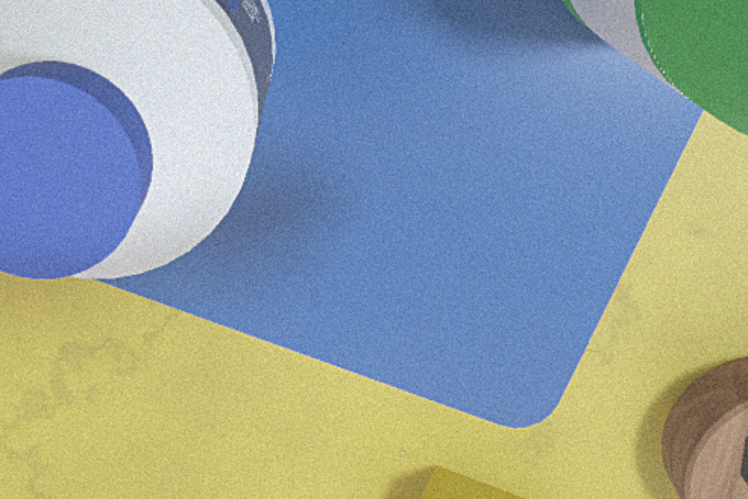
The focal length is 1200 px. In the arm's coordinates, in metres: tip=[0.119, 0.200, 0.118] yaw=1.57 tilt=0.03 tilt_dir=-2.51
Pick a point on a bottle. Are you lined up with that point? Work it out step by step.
Bottle: at (99, 102)
Spot straight below the gripper: (343, 157)
Error right in the picture ~ -0.037 m
Error up in the picture ~ 0.039 m
Picture right, in the arm's axes = (cos(yaw), sin(yaw)) = (cos(1.57), sin(1.57)) = (0.001, 1.000)
Picture up, in the arm's axes = (-sin(yaw), cos(yaw)) = (-1.000, 0.001)
Move = error right * picture right + error up * picture up = -0.037 * (0.001, 1.000) + 0.039 * (-1.000, 0.001) = (-0.039, -0.037) m
Target = tip + move = (0.119, 0.200) + (-0.039, -0.037) = (0.080, 0.163) m
Length of the move = sqrt((-0.039)**2 + (-0.037)**2) = 0.054 m
Lined up (within 0.02 m)? 0.054 >= 0.02, so no
